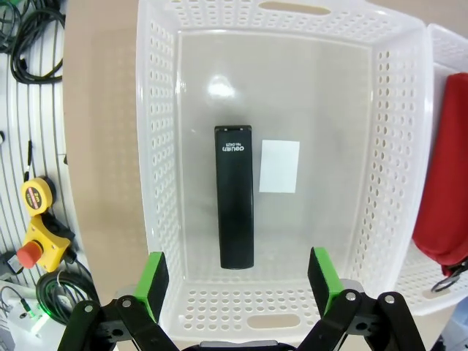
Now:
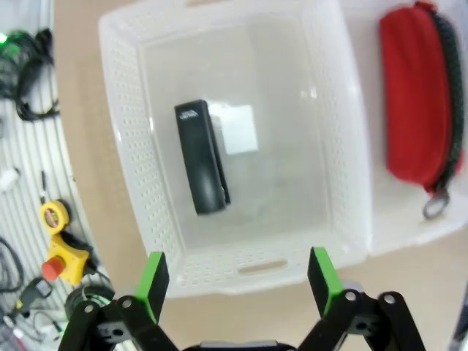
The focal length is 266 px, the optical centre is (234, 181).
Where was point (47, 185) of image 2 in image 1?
[32, 158]
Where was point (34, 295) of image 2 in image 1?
[4, 269]
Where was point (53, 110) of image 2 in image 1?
[52, 74]
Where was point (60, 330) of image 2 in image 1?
[28, 308]
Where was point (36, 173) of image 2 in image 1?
[22, 143]
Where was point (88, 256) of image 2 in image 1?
[68, 245]
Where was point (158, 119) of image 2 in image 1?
[185, 132]
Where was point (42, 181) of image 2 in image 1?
[28, 153]
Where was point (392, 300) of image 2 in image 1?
on the gripper
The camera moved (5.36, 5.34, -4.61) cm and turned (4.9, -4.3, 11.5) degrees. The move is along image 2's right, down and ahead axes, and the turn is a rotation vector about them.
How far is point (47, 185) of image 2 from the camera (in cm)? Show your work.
Same point in image 1: (32, 158)
Lens distortion: too large to triangulate
Depth by eye: about 44.5 cm
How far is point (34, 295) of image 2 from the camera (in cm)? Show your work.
Same point in image 1: (4, 269)
Lens distortion: too large to triangulate
Depth by eye: about 45.2 cm
